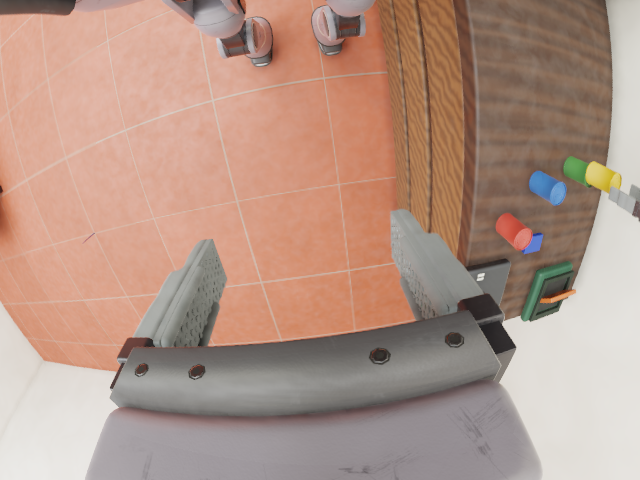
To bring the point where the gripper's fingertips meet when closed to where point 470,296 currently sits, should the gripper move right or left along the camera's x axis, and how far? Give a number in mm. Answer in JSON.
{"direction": "right", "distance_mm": 56}

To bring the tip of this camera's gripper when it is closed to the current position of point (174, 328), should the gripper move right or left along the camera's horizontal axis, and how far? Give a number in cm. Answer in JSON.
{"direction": "left", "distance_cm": 4.4}

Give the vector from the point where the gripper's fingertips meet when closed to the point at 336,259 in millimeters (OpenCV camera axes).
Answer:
(98, 101, 1389)

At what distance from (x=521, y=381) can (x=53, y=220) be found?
9.470 feet

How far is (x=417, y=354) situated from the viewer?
5.7 centimetres

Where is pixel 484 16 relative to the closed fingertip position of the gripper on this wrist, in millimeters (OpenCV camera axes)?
(325, -433, 213)

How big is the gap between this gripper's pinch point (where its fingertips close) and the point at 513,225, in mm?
579

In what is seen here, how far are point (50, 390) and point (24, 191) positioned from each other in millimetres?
2200

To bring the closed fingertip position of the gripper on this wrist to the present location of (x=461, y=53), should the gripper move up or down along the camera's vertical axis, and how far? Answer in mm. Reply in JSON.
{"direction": "up", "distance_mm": 382}

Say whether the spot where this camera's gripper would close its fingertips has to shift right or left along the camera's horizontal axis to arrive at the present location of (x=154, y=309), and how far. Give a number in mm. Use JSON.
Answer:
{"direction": "left", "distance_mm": 56}

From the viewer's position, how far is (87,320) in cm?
175.0

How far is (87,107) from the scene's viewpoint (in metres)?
1.03

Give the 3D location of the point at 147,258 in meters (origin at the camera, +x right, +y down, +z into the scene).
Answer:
(-1.025, 0.110, 1.489)

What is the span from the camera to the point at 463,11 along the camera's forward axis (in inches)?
14.83

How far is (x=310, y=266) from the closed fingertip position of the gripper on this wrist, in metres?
1.41

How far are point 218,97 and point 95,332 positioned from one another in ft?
7.05

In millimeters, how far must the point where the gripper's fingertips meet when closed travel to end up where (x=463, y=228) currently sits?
593

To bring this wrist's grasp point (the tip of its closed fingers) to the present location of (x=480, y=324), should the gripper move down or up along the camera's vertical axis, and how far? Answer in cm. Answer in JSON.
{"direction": "down", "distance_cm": 2.0}

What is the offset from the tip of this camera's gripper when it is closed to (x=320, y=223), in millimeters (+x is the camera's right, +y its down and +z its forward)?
(11, -87, 1281)

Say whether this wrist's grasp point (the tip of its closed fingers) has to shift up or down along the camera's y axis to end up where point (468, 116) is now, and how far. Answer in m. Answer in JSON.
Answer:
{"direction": "up", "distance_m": 0.259}
